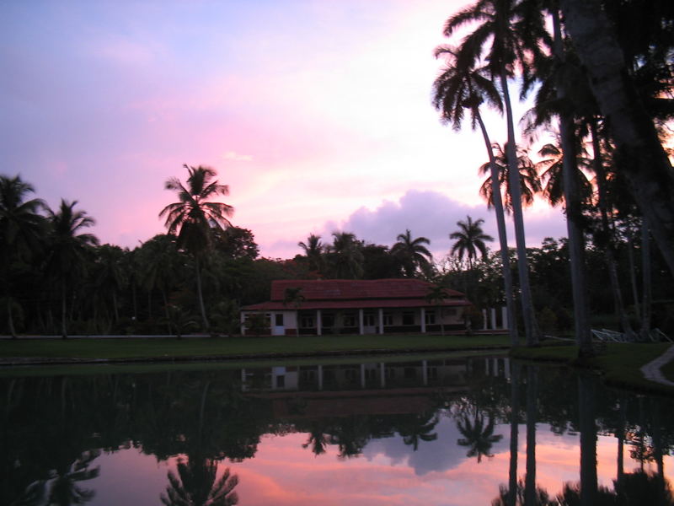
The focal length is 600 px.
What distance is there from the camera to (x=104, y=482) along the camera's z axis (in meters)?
6.62

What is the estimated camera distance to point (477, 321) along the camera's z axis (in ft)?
145

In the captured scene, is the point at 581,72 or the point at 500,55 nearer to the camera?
the point at 581,72

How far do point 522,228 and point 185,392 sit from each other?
15.9 metres

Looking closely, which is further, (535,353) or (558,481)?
(535,353)

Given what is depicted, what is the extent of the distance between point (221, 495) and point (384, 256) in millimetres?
63208

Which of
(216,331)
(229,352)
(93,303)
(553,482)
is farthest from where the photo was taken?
(93,303)

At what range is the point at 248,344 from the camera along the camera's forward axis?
35.3m

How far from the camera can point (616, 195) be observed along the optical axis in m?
14.5

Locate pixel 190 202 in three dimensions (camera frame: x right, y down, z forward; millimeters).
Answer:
(-10418, -3573, 42562)

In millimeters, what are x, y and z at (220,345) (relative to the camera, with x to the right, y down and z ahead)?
(-6851, 5416, 35062)

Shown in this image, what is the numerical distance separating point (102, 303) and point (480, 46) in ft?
149

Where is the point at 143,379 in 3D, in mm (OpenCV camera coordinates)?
(-6111, 3981, 18875)

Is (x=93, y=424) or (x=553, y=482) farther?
(x=93, y=424)

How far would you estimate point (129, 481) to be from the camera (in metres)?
6.64

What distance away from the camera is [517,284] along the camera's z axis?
181 ft

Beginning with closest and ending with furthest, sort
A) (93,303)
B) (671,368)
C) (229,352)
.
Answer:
(671,368)
(229,352)
(93,303)

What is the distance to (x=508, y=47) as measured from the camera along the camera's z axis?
79.4ft

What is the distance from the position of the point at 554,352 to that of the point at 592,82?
1610 centimetres

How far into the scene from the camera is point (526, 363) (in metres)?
20.9

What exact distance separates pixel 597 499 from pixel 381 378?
1192cm

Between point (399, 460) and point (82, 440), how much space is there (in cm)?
493

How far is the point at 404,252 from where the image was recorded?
2579 inches
